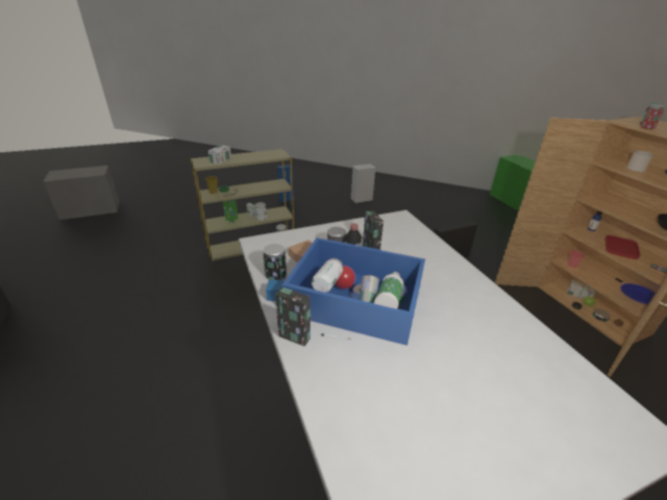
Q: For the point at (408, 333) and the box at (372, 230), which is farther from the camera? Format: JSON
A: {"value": "box at (372, 230)"}
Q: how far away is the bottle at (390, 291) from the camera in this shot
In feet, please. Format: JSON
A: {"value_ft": 3.6}
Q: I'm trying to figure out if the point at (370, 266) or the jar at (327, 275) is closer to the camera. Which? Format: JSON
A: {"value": "jar at (327, 275)"}
